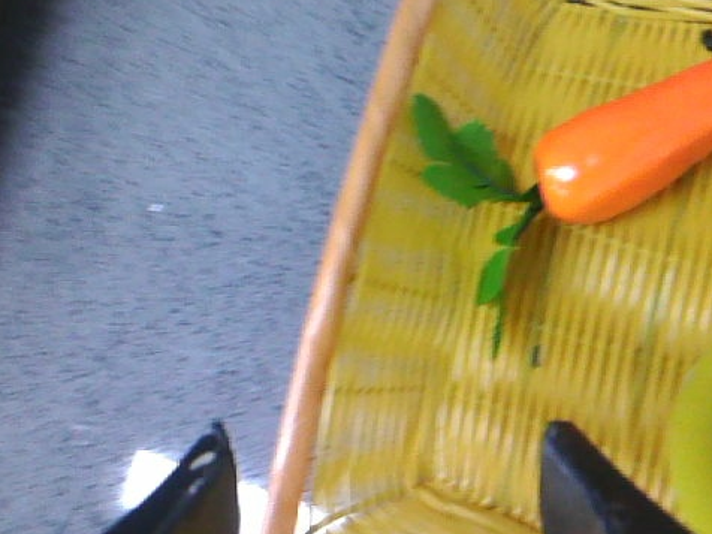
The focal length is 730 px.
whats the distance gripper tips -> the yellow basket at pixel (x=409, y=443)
Estimated at 18.1 cm.
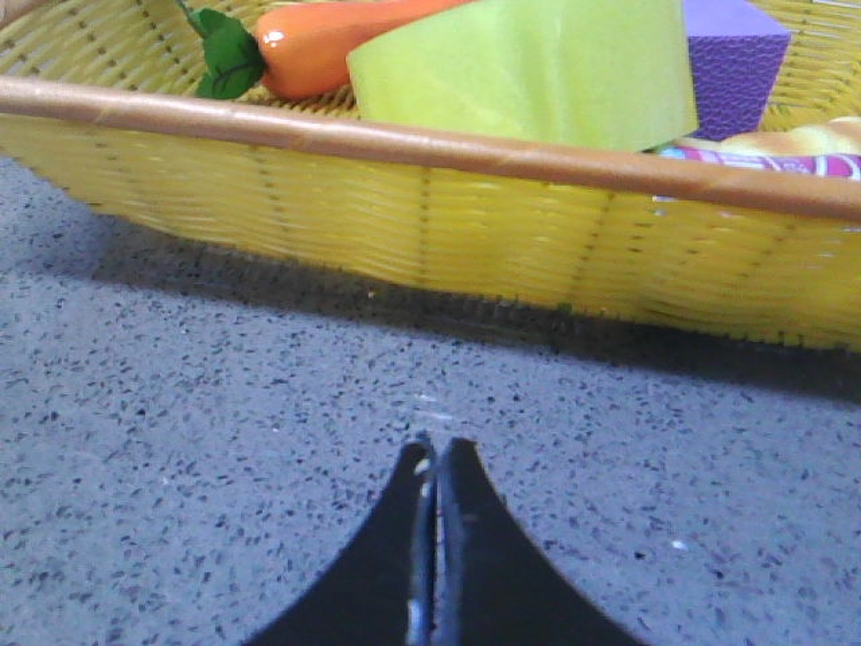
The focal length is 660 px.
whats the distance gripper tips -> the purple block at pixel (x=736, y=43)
Estimated at 25.0 cm.
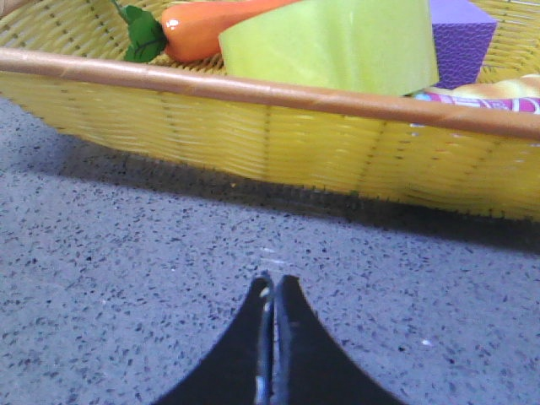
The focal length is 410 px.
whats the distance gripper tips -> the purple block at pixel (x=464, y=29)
Estimated at 25.1 cm.
